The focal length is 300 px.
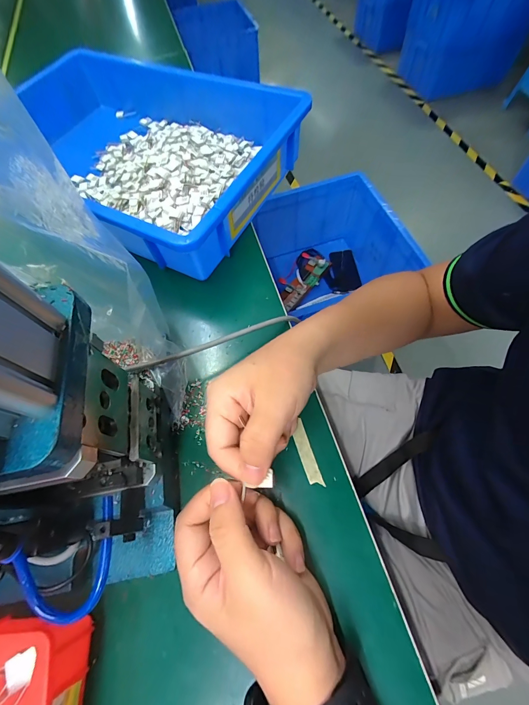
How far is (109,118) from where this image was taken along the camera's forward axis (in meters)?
0.53

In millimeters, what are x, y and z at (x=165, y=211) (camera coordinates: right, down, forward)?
(-131, -186, 397)

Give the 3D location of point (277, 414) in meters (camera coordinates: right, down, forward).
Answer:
(0.009, 0.041, 0.199)

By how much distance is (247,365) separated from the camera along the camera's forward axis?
0.22m

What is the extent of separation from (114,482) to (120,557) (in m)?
0.07

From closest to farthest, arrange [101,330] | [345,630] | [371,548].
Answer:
1. [345,630]
2. [371,548]
3. [101,330]

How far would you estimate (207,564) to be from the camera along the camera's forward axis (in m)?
0.19

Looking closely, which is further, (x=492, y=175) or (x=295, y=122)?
(x=492, y=175)

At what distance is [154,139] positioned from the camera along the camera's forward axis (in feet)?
1.54

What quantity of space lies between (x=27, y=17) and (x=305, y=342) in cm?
164.0

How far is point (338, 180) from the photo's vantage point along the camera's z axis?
891 millimetres

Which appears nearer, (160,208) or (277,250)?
(160,208)

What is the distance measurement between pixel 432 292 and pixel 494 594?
0.30 m

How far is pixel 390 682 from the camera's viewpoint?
0.671 ft

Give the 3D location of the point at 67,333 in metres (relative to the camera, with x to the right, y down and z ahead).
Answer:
(-0.093, -0.009, 0.143)

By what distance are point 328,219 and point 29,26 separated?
49.32 inches

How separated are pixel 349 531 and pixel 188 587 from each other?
0.13 meters

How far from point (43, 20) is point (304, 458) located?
5.547ft

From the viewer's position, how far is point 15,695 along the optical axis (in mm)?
214

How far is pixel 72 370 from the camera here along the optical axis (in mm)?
139

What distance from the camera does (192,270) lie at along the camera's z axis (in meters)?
0.35

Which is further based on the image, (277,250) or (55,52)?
(55,52)

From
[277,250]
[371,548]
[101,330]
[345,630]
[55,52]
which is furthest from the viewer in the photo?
[55,52]
